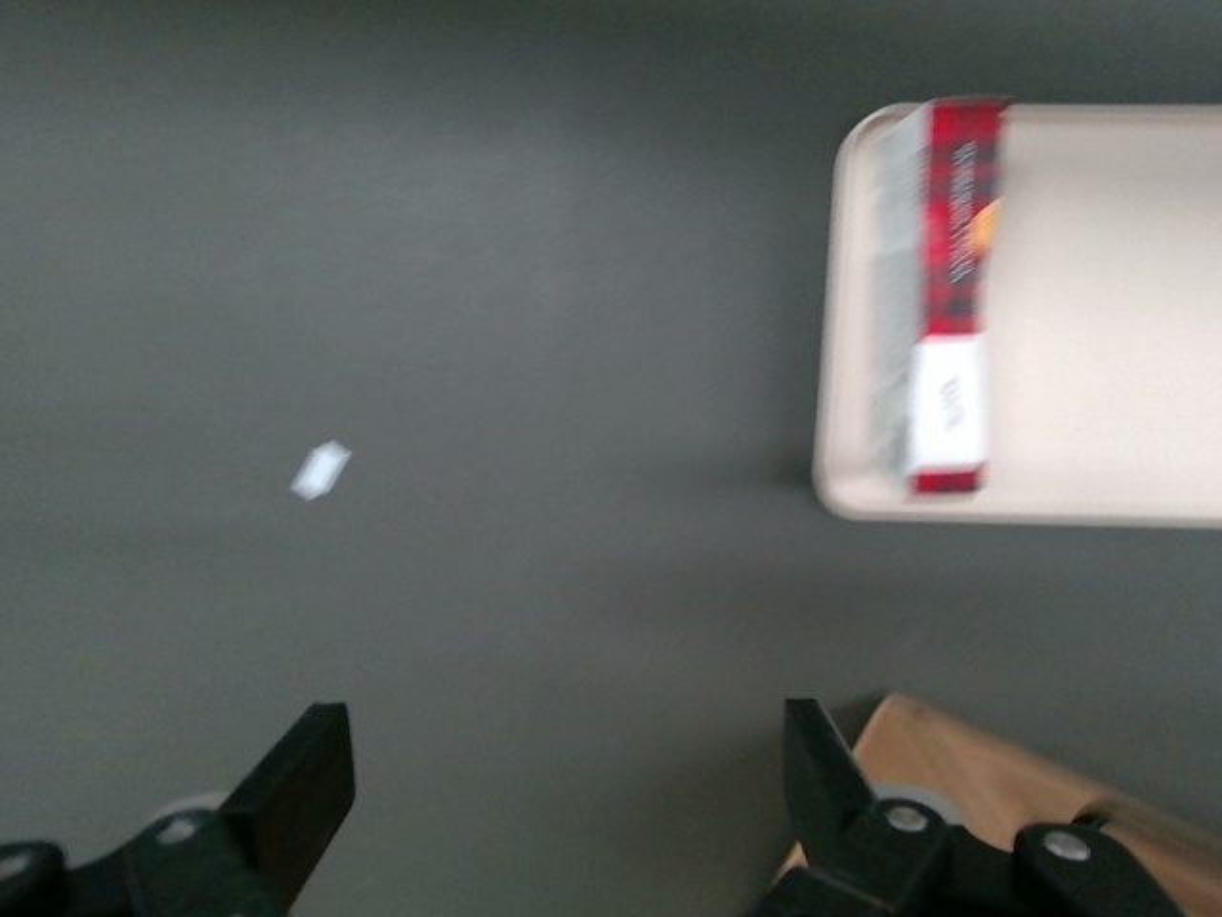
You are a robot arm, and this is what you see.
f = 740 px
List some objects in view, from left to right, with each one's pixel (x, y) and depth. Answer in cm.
- small white paper piece: [321, 469], 53.4 cm
- beige tray: [1102, 283], 48.9 cm

